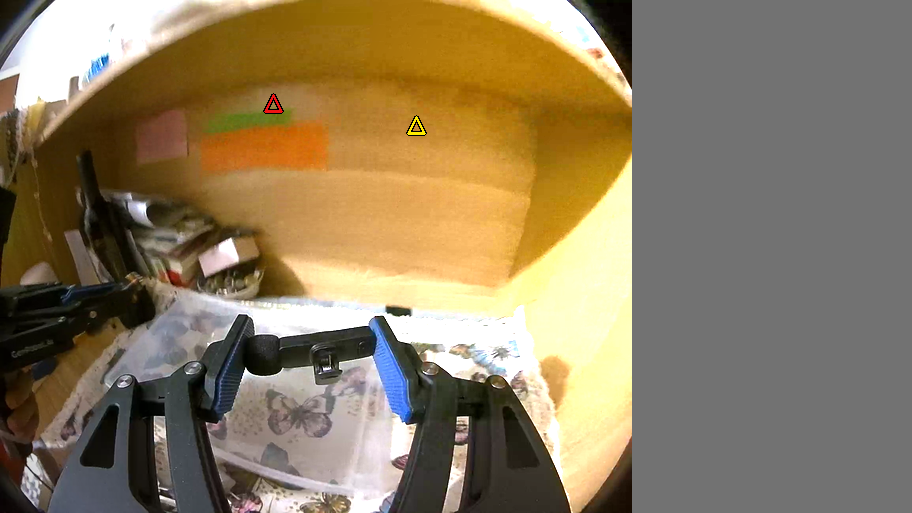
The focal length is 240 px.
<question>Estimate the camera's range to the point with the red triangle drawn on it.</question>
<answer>roughly 28.4 cm</answer>
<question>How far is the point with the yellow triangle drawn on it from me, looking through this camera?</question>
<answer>roughly 25.4 cm</answer>
